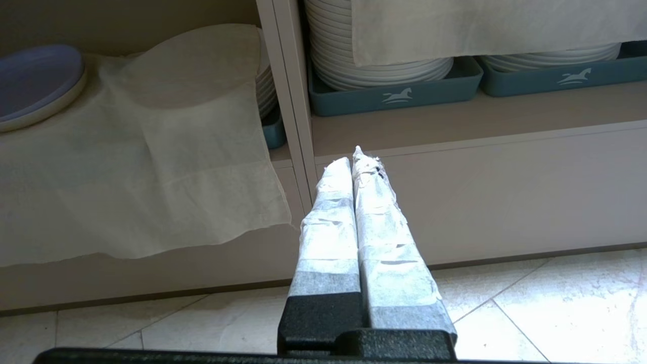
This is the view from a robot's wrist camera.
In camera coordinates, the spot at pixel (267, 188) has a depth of 46.3 cm.
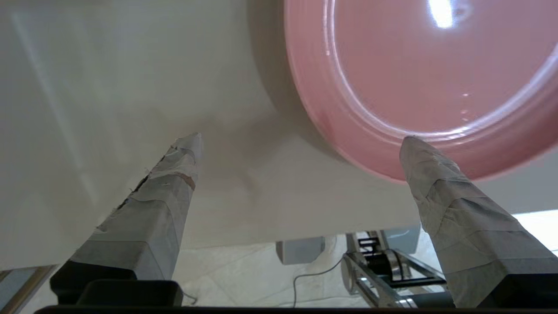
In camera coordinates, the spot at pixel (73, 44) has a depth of 15.3 cm.
